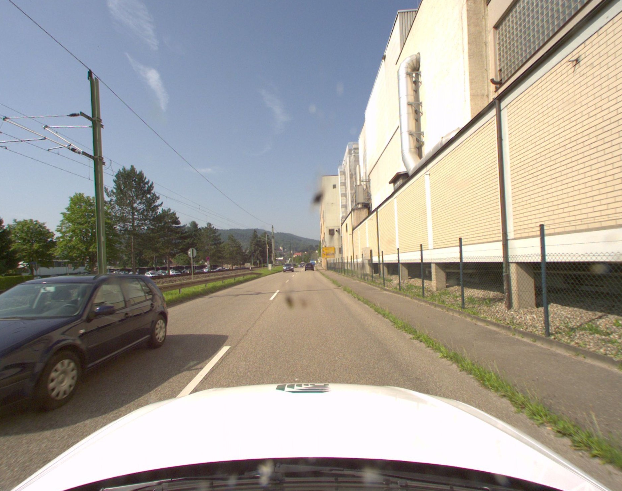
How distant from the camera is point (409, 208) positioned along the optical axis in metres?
15.4

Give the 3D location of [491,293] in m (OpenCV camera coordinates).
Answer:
(5.39, 1.45, 9.86)

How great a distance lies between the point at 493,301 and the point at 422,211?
5.55 meters

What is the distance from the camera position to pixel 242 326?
26.1 feet

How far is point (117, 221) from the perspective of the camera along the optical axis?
1714 inches

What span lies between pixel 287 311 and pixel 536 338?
6.67 meters

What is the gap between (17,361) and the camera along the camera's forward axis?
3.88 metres

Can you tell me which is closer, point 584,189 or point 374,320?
point 584,189

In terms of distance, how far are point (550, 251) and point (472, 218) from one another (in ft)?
10.4

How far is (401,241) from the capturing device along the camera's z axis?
17.1 meters

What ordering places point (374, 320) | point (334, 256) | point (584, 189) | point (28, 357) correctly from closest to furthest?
1. point (28, 357)
2. point (584, 189)
3. point (374, 320)
4. point (334, 256)

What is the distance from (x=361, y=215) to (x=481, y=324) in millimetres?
29558

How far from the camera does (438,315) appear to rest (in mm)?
8359

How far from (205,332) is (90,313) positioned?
3012mm

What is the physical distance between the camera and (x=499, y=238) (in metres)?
8.11

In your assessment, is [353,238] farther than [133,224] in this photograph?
No

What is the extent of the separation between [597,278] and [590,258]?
420 centimetres

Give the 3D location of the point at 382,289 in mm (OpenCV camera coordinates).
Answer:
(3553, 2191, 16303)

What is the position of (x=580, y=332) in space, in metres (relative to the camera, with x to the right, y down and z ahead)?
(4.45, 1.43, 5.48)

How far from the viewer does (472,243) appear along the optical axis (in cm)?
945

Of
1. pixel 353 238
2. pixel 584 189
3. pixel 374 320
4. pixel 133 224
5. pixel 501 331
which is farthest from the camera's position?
pixel 133 224

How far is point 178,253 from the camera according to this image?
63.1 meters

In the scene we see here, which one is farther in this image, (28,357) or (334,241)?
(334,241)
